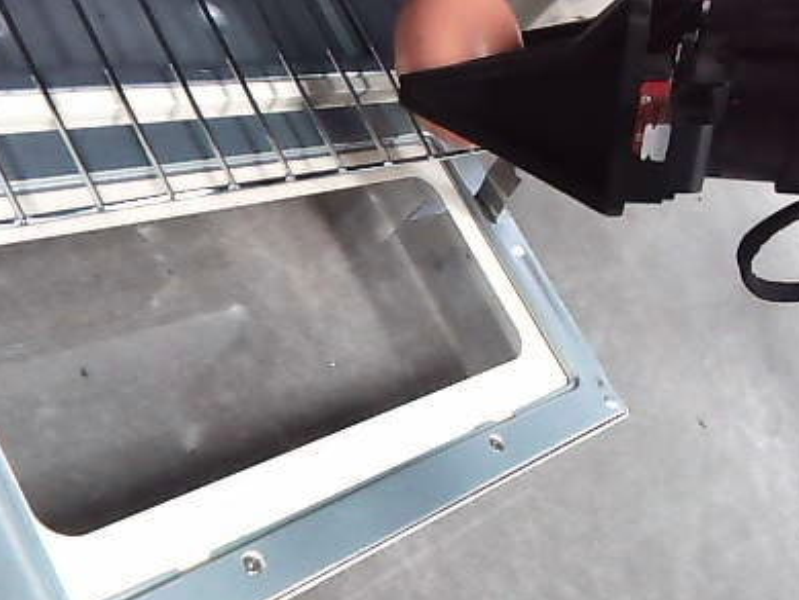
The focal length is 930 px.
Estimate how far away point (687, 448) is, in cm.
48.9
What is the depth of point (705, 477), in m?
0.488
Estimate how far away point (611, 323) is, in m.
0.500
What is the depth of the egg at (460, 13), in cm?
32.3
